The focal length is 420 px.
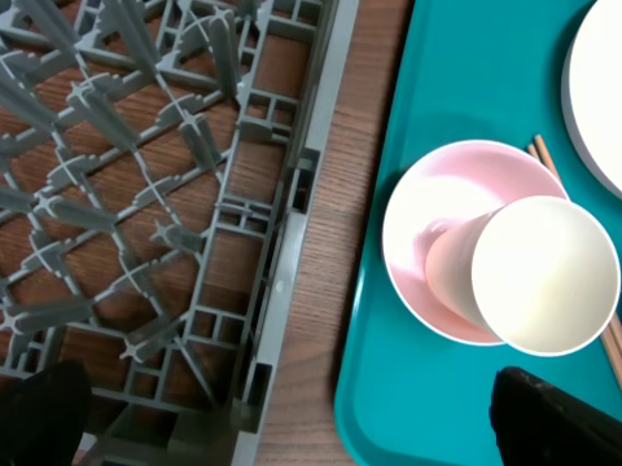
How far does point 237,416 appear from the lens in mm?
187

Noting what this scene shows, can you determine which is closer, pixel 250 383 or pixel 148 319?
pixel 250 383

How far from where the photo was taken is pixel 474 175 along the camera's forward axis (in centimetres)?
27.7

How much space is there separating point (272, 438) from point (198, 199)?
6.44 inches

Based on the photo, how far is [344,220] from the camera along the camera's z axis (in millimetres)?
291

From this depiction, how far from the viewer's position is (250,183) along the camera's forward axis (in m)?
0.28

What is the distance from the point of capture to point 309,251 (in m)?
0.29

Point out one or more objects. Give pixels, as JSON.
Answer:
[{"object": "dish rack", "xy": [73, 194]}]

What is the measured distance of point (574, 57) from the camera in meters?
0.30

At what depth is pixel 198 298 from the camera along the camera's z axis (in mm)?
260

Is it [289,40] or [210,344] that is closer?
[210,344]

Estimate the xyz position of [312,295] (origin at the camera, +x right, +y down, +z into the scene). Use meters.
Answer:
(0.001, 0.042, 0.284)

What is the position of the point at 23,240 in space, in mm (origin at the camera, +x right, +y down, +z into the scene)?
(-184, 5, 259)

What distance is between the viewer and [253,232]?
10.50 inches

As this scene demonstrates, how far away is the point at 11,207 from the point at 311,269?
18.5 cm

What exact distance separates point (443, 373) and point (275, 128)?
0.649 feet

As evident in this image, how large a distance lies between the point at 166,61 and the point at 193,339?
0.577 ft

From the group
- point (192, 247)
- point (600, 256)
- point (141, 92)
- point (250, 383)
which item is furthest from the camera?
point (141, 92)
